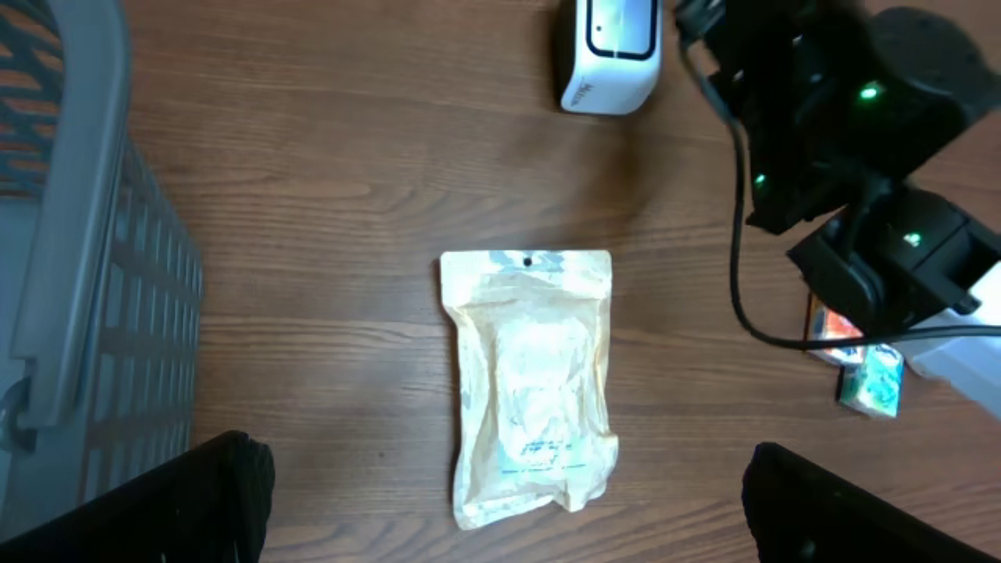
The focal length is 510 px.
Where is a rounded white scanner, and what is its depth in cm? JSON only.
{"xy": [606, 33], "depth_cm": 46.8}
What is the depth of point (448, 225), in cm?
46.8
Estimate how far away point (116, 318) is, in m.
0.204
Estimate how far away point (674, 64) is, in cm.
57.2
